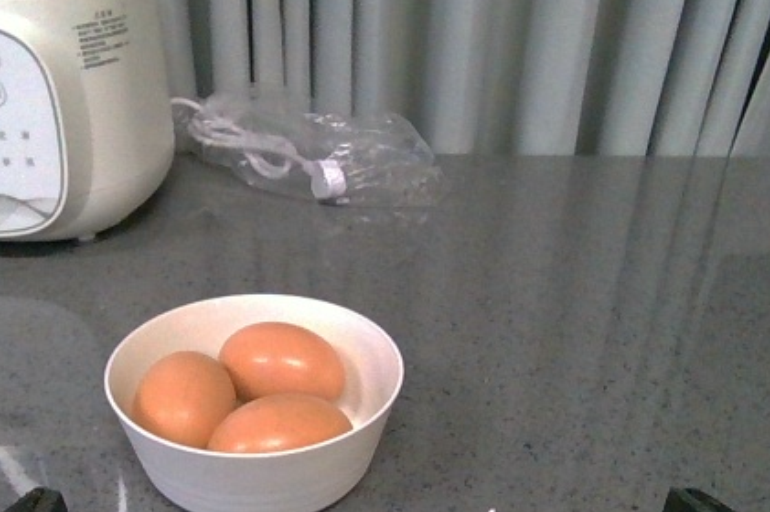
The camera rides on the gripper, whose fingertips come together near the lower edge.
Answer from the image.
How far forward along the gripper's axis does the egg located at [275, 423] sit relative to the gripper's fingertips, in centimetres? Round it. 14 cm along the approach axis.
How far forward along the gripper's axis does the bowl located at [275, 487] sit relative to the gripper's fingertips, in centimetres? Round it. 12 cm along the approach axis.
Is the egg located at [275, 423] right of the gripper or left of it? Confirmed: left.
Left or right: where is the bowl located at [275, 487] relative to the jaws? The bowl located at [275, 487]? left.
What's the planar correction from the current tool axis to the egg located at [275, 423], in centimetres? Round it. To line the gripper up with the egg located at [275, 423] in its own frame, it should move 1 cm left and 9 cm down.
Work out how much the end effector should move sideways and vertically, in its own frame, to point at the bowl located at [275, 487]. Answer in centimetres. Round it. It's 1 cm left and 10 cm down in the gripper's frame.
